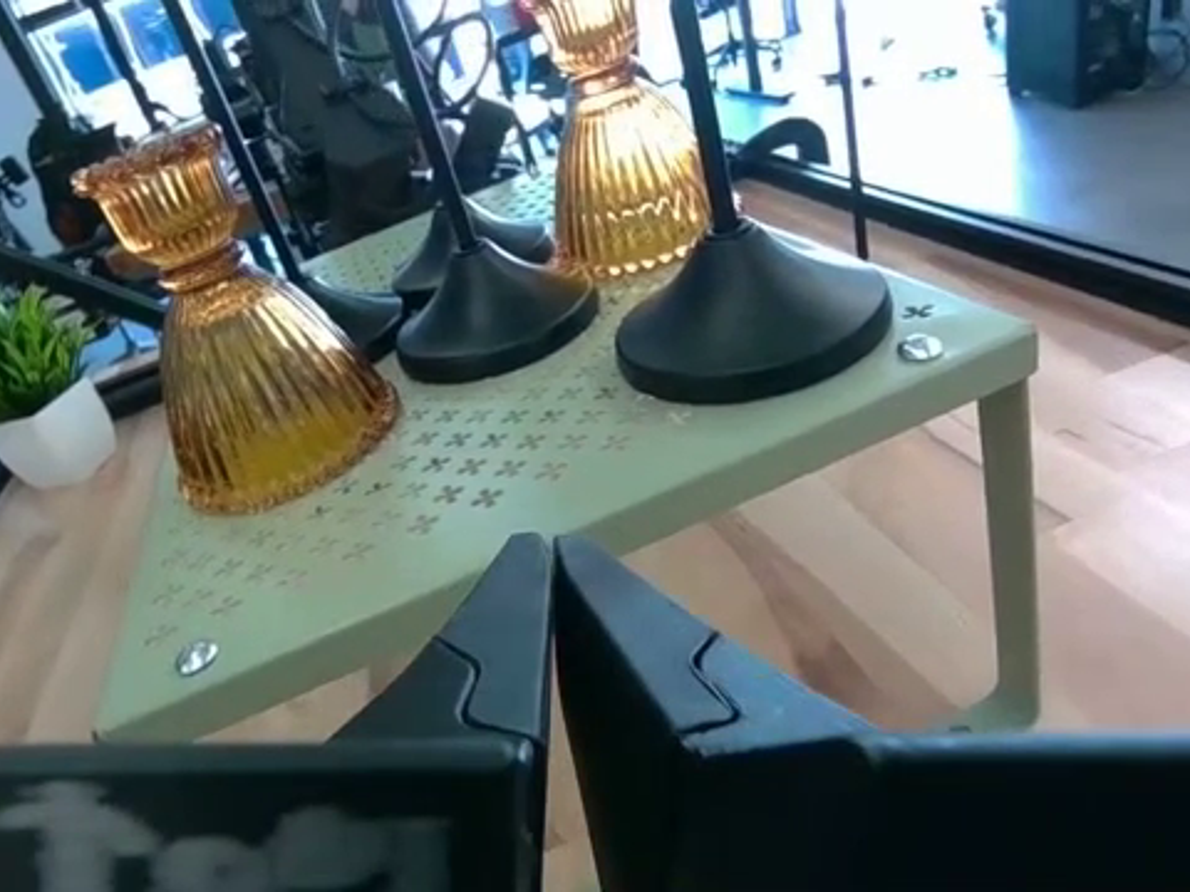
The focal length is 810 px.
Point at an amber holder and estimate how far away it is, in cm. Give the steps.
Pixel: (278, 395)
Endpoints: (155, 139), (309, 491)
Span in pixels = sqrt((309 - 155)**2 + (491 - 139)**2) = 384 px
Real span ~ 9.5 cm
Distance = focal length * real span / span in pixels = 810 * 9.5 / 384 = 20.0 cm
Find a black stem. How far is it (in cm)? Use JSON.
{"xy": [697, 58], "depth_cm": 17.8}
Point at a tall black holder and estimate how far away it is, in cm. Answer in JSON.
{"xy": [769, 318], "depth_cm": 18.6}
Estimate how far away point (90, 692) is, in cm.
40.8
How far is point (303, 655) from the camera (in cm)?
16.4
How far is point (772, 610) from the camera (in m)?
0.311
